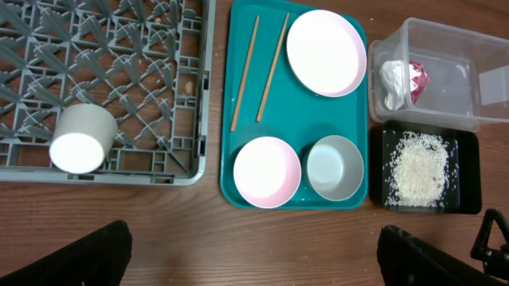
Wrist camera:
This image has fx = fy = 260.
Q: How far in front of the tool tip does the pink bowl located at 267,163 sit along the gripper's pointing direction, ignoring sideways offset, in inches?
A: 13
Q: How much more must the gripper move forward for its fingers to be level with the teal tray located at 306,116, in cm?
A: 42
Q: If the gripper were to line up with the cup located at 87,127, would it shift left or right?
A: left
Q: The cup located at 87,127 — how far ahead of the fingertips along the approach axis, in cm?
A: 22
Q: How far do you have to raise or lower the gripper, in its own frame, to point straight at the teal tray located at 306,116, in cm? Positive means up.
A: -11
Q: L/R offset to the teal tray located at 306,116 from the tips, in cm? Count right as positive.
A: 10
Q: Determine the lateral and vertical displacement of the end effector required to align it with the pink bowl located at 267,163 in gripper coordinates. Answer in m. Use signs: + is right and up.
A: (0.02, -0.16)
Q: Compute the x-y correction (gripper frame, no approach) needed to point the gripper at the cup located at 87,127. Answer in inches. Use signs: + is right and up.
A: (-8, -2)
